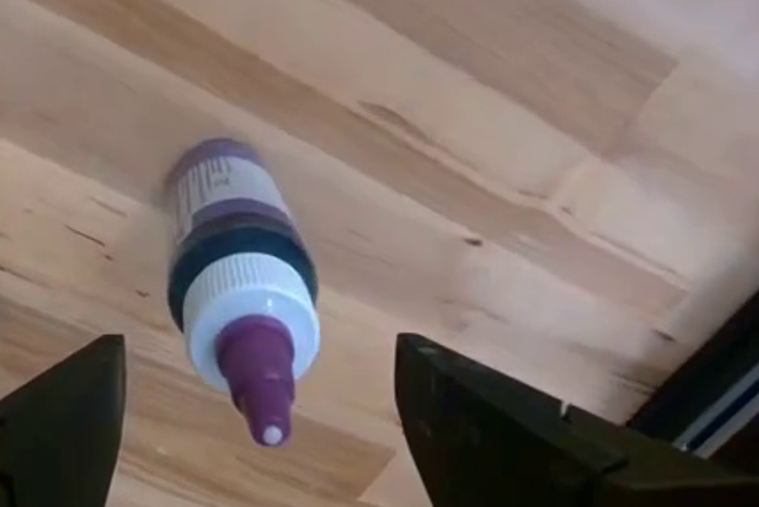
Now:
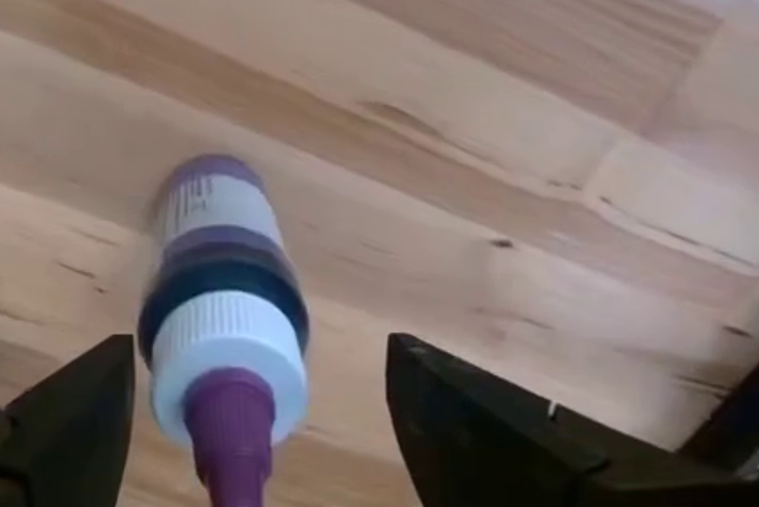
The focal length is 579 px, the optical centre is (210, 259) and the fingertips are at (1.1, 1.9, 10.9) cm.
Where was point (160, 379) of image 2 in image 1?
[195, 323]
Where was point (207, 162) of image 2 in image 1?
[221, 145]
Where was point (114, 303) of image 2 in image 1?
[121, 272]
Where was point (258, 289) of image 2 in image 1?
[281, 253]
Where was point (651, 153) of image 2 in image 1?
[610, 173]
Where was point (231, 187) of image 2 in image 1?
[248, 168]
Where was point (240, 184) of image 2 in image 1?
[254, 166]
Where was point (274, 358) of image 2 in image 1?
[296, 309]
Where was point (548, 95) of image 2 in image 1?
[525, 112]
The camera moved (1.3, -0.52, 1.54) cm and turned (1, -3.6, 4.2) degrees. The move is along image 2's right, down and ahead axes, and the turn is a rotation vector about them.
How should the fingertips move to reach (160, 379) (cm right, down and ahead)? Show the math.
Match in image 1: (195, 323)
Lens distortion: small
With the camera's turn undone = (195, 323) rotated by (-1, 3.6, -4.2) degrees = (236, 333)
Parallax in x = 236 − 160 = 76 px
Pixels from centre = 236 − 210 = 26 px
Depth = (focal length × move right − pixels from centre × move ahead) / parallax = (579 × 1.3 − 26 × 1.54) / 76 = (752.7 − 40.04) / 76 = 712.66 / 76 = 9.4 cm
Right of the camera = (x − centre x) × depth / focal length = (160 − 210) × 9.4 / 579 = -0.8 cm
Down from the camera = (y − centre y) × depth / focal length = (379 − 259) × 9.4 / 579 = 1.9 cm
From the fingertips = (right, down, depth) − fingertips = (-0.8, 1.9, 9.4) − (1.1, 1.9, 10.9) = (-1.9, 0.0, -1.5) cm
Would closing now pinch that exact spot? yes
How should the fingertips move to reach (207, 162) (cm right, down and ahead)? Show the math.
Match in image 1: (221, 145)
Lens distortion: small
With the camera's turn undone = (221, 145) rotated by (-1, 3.6, -4.2) degrees = (249, 153)
Parallax in x = 249 − 207 = 42 px
Pixels from centre = 249 − 210 = 39 px
Depth = (focal length × move right − pixels from centre × move ahead) / parallax = (579 × 1.3 − 39 × 1.54) / 42 = (752.7 − 60.06) / 42 = 692.64 / 42 = 16.5 cm
Right of the camera = (x − centre x) × depth / focal length = (207 − 210) × 16.5 / 579 = -0.1 cm
Down from the camera = (y − centre y) × depth / focal length = (162 − 259) × 16.5 / 579 = -2.8 cm
From the fingertips = (right, down, depth) − fingertips = (-0.1, -2.8, 16.5) − (1.1, 1.9, 10.9) = (-1.2, -4.7, 5.6) cm
Would closing now pinch that exact spot? no
